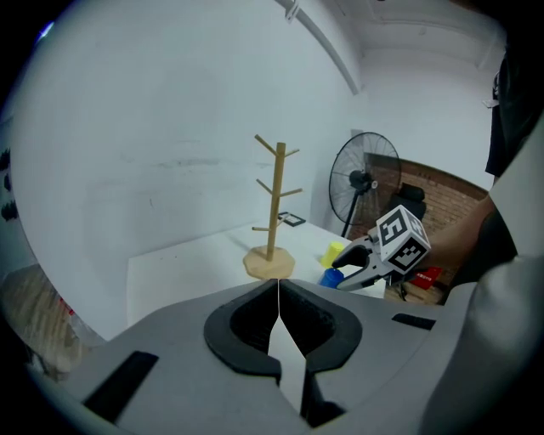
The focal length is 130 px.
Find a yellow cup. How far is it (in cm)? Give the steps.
Position in the image: (332, 251)
Edges: (323, 266), (339, 242)
Apparent size = √((339 − 323)² + (266 − 242)²) = 29 px
Actual size ≈ 9.3 cm
Depth = focal length × actual size / apparent size = 130 × 9.3 / 29 = 41.7 cm
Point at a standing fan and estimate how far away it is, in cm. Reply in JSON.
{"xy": [365, 183], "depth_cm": 90.6}
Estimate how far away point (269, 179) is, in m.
0.64
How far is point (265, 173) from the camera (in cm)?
61.0
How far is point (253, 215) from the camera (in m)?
0.64
